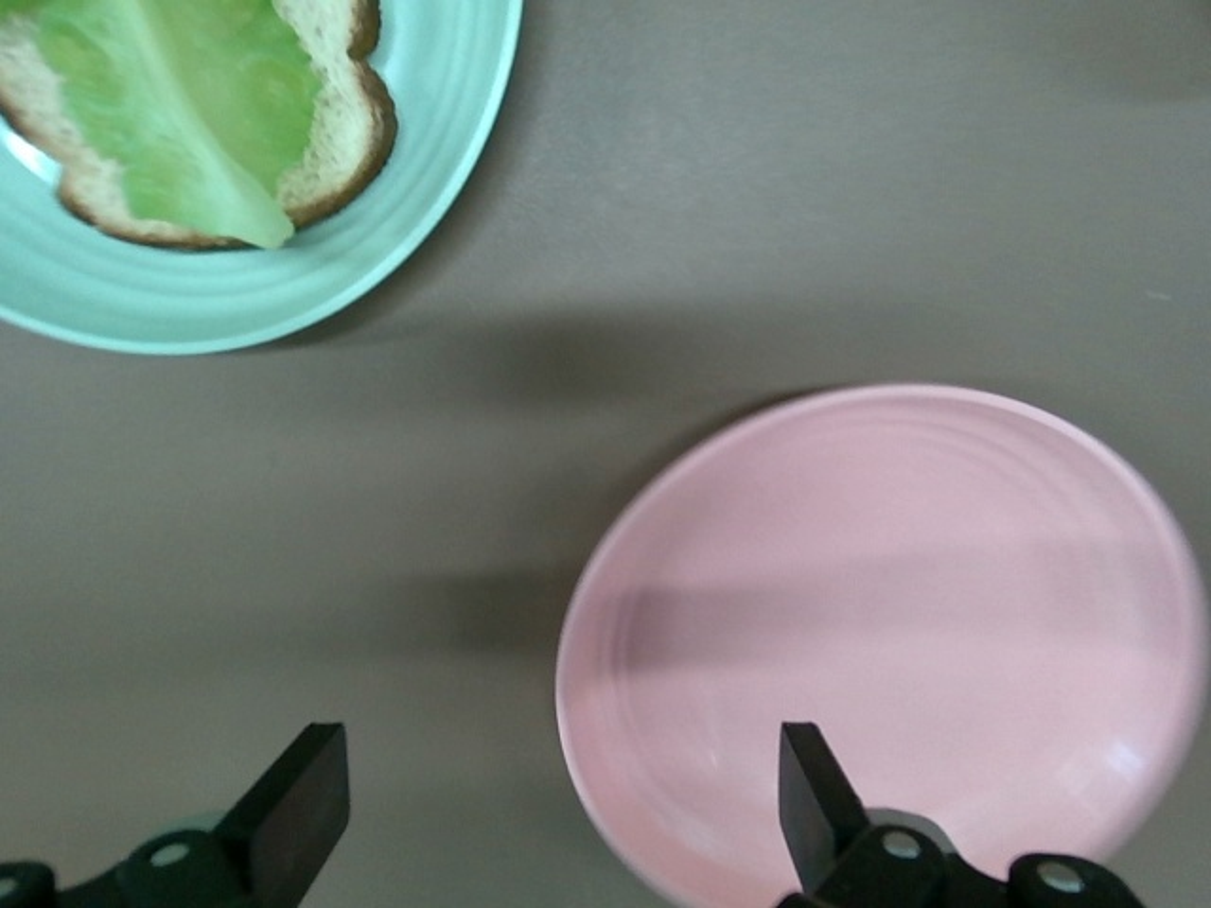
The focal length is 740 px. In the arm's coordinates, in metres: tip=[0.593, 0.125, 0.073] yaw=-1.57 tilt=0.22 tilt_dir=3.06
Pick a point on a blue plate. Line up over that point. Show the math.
Blue plate: at (78, 284)
Where the gripper would land: (579, 615)
Offset right in the picture ≈ -0.137 m
Offset up in the picture ≈ 0.097 m
Picture right, in the arm's axes = (cos(yaw), sin(yaw)) = (cos(-1.57), sin(-1.57)) = (0.001, -1.000)
Picture up, in the arm's axes = (-sin(yaw), cos(yaw)) = (1.000, 0.001)
Move = offset right × picture right + offset up × picture up = -0.137 × (0.001, -1.000) + 0.097 × (1.000, 0.001) = (0.097, 0.137) m
New position = tip + move = (0.593, 0.125) + (0.097, 0.137) = (0.690, 0.262) m
Distance to move = √(0.097² + 0.137²) = 0.168 m
Lined up already (within 0.02 m)? 0.168 ≥ 0.02, so no
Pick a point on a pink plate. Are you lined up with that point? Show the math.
Pink plate: at (928, 572)
Where the gripper would land: (579, 615)
Offset right in the picture ≈ 0.112 m
Offset up in the picture ≈ 0.002 m
Picture right, in the arm's axes = (cos(yaw), sin(yaw)) = (cos(-1.57), sin(-1.57)) = (0.001, -1.000)
Picture up, in the arm's axes = (-sin(yaw), cos(yaw)) = (1.000, 0.001)
Move = offset right × picture right + offset up × picture up = 0.112 × (0.001, -1.000) + 0.002 × (1.000, 0.001) = (0.002, -0.112) m
New position = tip + move = (0.593, 0.125) + (0.002, -0.112) = (0.595, 0.013) m
Distance to move = √(0.002² + (-0.112)²) = 0.112 m
Lined up (within 0.02 m)? 0.112 ≥ 0.02, so no
